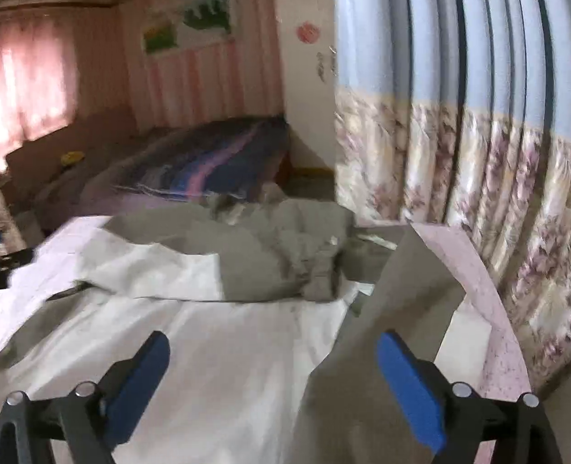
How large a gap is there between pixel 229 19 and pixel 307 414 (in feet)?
11.439

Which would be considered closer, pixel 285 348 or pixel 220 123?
pixel 285 348

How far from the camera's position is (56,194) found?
1.690m

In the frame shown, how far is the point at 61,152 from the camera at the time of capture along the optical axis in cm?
214.9

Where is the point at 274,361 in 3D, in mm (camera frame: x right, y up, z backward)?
(-12, -143, -287)

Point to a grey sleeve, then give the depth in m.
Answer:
[390, 318], 0.272 m

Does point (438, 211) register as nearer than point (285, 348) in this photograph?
No

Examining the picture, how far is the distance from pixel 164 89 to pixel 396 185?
3513 millimetres

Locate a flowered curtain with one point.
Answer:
[522,209]

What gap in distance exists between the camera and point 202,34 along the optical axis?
2581 millimetres

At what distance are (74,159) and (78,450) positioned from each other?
10.245 ft

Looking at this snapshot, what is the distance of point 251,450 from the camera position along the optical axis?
19.8cm

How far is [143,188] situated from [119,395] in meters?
1.626

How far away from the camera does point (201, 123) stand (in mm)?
3114

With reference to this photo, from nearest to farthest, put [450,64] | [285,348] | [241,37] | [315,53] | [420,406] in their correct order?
[420,406]
[285,348]
[450,64]
[315,53]
[241,37]

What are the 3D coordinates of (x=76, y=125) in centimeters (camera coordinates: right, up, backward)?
(-230.6, 125.8, -233.1)

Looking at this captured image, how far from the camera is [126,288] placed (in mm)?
370

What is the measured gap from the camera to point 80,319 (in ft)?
1.111

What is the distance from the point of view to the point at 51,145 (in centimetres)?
201.1
